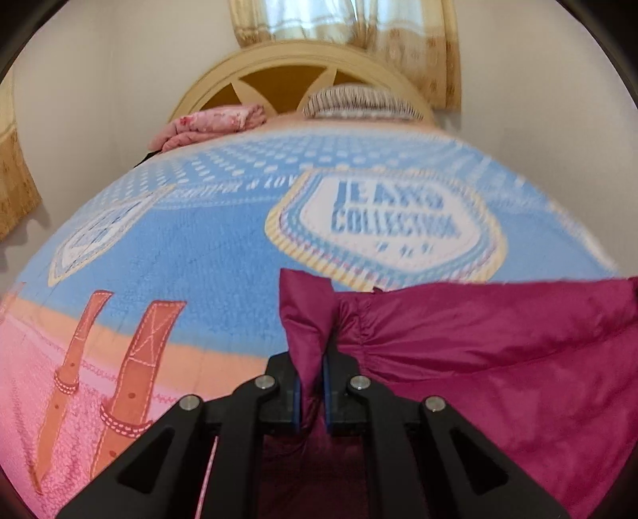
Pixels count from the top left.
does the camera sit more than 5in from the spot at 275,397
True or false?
false
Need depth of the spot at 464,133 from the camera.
Approximately 1.259m.
